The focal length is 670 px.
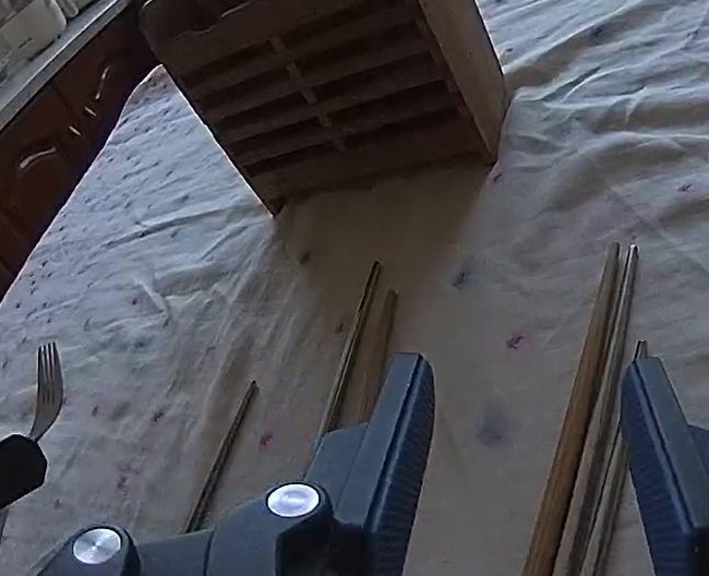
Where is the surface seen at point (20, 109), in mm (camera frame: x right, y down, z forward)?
(-689, -320, 1197)

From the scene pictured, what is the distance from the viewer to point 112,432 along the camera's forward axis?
12.66 inches

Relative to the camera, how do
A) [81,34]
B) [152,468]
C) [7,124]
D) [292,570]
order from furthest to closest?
[81,34], [7,124], [152,468], [292,570]

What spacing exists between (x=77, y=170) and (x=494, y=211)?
48.66 inches

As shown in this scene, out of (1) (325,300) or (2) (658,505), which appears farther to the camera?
(1) (325,300)

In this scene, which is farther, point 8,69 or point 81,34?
point 8,69

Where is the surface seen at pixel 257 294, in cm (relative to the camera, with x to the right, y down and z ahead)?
(-4.8, 0.4, 33.5)

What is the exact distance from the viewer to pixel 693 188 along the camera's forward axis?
231 mm

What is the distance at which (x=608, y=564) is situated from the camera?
161 mm

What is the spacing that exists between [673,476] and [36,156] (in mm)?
1362

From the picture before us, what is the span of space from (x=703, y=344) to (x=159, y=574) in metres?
0.17

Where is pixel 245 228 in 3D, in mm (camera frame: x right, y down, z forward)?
(-64, -33, 389)

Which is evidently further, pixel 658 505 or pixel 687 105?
pixel 687 105

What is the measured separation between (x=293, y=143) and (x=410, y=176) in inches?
2.48

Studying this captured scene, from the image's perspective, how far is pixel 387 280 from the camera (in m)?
0.29

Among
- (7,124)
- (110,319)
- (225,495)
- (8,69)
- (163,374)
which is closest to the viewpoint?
(225,495)

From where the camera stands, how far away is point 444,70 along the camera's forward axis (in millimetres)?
283

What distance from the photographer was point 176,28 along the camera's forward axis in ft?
1.07

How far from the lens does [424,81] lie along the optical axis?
289mm

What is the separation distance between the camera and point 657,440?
90 mm

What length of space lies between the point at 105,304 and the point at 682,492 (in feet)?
1.30

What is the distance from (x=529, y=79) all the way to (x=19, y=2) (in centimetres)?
156.1

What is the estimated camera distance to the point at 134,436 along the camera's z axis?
1.017ft
